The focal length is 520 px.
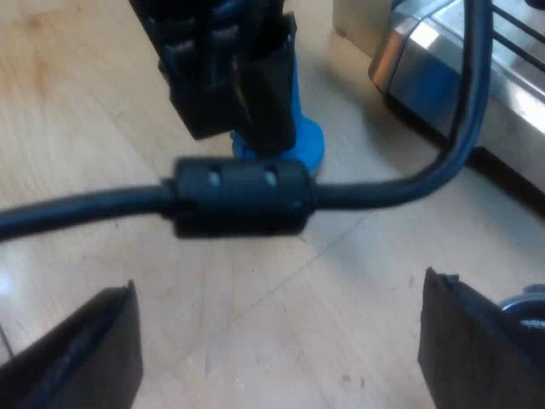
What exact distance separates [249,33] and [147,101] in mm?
167

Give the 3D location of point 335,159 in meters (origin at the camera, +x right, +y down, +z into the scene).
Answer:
(0.032, -0.031, 0.302)

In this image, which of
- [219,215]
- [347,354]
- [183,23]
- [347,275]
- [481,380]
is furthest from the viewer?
[347,275]

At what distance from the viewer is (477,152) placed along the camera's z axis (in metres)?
0.284

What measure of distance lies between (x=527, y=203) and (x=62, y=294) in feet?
0.810

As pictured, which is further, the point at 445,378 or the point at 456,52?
the point at 456,52

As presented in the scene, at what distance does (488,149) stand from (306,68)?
13.2 cm

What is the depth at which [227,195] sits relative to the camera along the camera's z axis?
0.151m

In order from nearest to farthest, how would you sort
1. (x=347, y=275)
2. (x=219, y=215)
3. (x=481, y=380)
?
(x=481, y=380) → (x=219, y=215) → (x=347, y=275)

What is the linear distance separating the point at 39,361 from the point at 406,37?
25.3cm

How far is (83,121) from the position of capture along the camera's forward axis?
0.329 m

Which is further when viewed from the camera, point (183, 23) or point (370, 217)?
point (370, 217)

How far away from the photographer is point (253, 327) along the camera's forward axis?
9.92 inches

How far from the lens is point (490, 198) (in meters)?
0.281

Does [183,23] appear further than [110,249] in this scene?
No

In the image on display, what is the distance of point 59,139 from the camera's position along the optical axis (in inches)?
12.68

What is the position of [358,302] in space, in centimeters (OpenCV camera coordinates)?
(3.9, 4.3, 25.5)

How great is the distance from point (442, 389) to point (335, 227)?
177 mm

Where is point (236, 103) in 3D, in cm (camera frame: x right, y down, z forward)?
(-1.5, -3.9, 18.4)

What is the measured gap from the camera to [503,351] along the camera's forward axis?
0.080m

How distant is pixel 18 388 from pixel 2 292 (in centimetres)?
22.7

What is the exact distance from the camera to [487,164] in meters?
0.293

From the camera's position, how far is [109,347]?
3.68 inches
